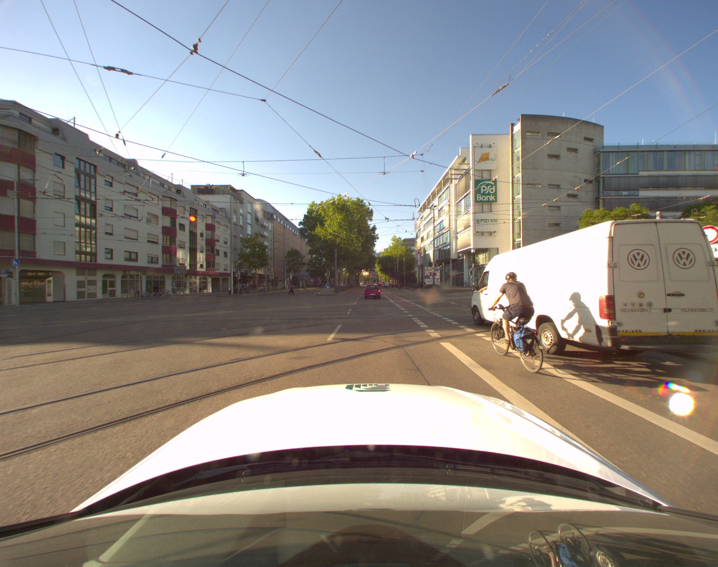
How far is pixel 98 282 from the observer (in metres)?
29.5

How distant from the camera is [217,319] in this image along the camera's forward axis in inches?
476

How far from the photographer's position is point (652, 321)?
4160mm

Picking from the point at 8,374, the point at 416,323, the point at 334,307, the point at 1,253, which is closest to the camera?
the point at 8,374

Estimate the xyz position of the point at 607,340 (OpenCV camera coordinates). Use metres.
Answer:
(4.01, 0.95, 4.42)

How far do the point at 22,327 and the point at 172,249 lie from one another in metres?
34.3

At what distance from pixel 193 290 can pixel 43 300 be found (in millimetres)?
20651

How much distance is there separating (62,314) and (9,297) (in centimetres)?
1458

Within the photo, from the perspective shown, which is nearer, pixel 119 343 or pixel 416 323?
pixel 119 343

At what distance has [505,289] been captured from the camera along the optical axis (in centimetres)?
505

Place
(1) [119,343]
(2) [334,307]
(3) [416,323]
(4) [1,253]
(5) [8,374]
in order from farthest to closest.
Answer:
(4) [1,253] → (2) [334,307] → (3) [416,323] → (1) [119,343] → (5) [8,374]

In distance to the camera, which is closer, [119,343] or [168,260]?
[119,343]

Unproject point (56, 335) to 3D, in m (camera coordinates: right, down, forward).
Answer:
(-9.84, 1.68, 8.60)

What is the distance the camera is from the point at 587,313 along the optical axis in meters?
4.79

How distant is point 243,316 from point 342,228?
2907cm

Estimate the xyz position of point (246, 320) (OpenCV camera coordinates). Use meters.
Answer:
(-5.00, 1.63, 11.45)

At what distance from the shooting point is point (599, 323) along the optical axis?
4.54 metres

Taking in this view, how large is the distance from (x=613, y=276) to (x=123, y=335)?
1227 cm

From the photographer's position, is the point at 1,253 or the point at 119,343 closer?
the point at 119,343

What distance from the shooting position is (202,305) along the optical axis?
1987cm

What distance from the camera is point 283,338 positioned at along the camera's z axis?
24.9 ft

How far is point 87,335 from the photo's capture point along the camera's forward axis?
27.9 feet

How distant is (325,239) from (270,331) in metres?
34.3
